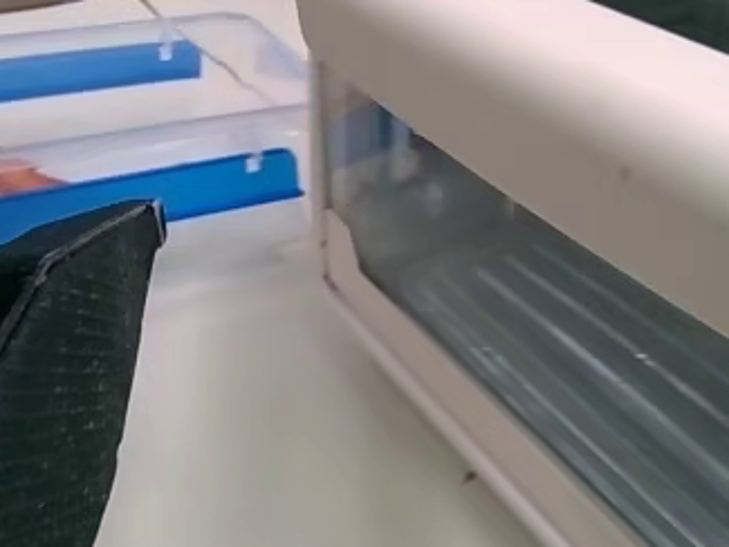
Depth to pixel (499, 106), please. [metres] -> 0.13 metres
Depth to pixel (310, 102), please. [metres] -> 0.27 metres
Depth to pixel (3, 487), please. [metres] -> 0.07 metres
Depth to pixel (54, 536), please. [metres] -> 0.08 metres
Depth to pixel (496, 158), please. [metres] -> 0.14 metres
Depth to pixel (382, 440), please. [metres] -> 0.29 metres
